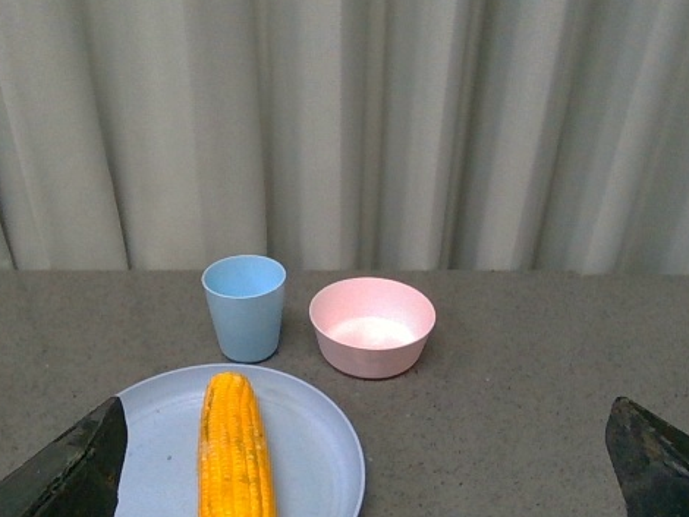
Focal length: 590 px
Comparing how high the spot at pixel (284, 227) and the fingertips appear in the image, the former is higher.
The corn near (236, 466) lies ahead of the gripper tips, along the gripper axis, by 0.197 meters.
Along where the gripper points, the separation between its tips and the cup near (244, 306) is 0.361 meters.
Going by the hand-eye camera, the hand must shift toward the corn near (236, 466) down.
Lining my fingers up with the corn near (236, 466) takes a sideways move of 0.055 meters to the left.
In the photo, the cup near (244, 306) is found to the left of the gripper.
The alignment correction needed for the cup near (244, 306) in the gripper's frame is 0.065 meters to the left and 0.209 meters down.
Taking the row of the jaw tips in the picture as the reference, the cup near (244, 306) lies above it.
